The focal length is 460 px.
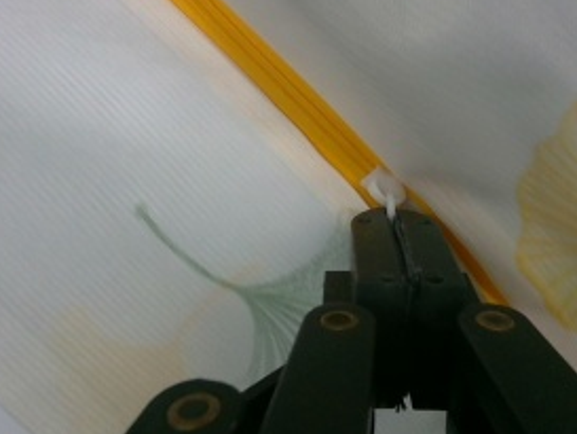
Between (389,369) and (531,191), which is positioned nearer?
(389,369)

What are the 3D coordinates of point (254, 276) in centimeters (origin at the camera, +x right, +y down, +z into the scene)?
(-0.8, 1.6, 12.3)

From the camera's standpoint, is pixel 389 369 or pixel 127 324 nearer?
pixel 389 369

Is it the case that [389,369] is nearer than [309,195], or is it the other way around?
[389,369]

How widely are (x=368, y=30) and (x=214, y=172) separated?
5.3cm

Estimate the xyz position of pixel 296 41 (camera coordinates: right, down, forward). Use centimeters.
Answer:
(0.3, -4.5, 11.9)

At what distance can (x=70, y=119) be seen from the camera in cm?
12.5

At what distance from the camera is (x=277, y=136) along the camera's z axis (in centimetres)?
12.0

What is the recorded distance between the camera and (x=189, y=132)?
0.400ft

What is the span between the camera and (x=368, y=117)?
0.398ft

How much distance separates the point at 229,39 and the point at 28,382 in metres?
0.104

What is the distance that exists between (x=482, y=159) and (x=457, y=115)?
14 millimetres

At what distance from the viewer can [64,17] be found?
0.123m

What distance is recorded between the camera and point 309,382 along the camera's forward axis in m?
0.055

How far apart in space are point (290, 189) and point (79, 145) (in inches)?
2.17

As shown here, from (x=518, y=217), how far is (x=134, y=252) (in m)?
0.103

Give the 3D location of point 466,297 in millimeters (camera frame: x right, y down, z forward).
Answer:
(30, 13, 73)

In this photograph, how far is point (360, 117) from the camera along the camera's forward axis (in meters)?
0.122

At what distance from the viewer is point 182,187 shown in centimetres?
12.3

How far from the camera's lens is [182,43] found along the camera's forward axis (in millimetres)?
120
